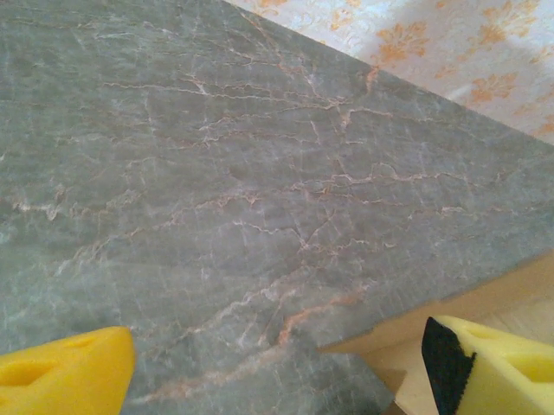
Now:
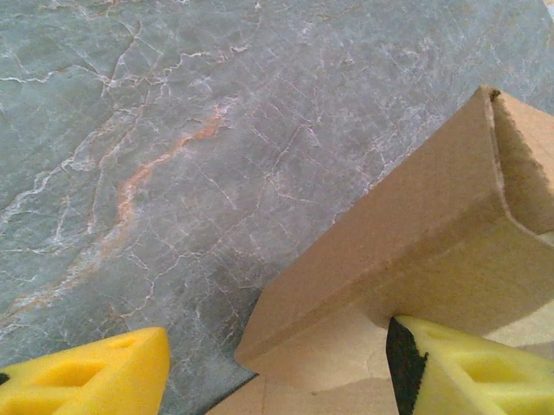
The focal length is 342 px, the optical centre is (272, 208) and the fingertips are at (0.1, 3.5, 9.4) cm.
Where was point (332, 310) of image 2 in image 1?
out of view
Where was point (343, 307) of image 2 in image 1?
out of view
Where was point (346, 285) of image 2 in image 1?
out of view
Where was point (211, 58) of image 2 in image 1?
[368, 247]
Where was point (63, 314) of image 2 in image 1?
[225, 395]
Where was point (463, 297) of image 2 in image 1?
out of view
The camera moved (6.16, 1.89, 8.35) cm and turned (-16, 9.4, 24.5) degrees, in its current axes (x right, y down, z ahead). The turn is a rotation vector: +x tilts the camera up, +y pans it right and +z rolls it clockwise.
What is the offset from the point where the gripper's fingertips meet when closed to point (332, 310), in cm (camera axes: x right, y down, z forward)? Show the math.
In image 1: out of view, so can't triangulate
Depth by eye ≈ 9.8 cm
Right of the camera = (x - centre x) × depth / focal length = (332 - 272) × 9.8 / 342 = 1.7 cm
Down from the camera = (y - centre y) × depth / focal length = (310 - 208) × 9.8 / 342 = 2.9 cm
From the fingertips = (right, down, depth) - fingertips = (1.7, 2.9, 9.8) - (0.1, 3.5, 9.4) = (1.6, -0.6, 0.4) cm
Is that point where the fingertips would close? maybe
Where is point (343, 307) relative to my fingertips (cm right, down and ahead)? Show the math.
In image 1: out of view, so can't triangulate
Depth by eye ≈ 9.6 cm
Right of the camera = (x - centre x) × depth / focal length = (343 - 272) × 9.6 / 342 = 2.0 cm
Down from the camera = (y - centre y) × depth / focal length = (307 - 208) × 9.6 / 342 = 2.8 cm
From the fingertips = (right, down, depth) - fingertips = (2.0, 2.8, 9.6) - (0.1, 3.5, 9.4) = (1.9, -0.7, 0.2) cm
Is that point where the fingertips would close? maybe
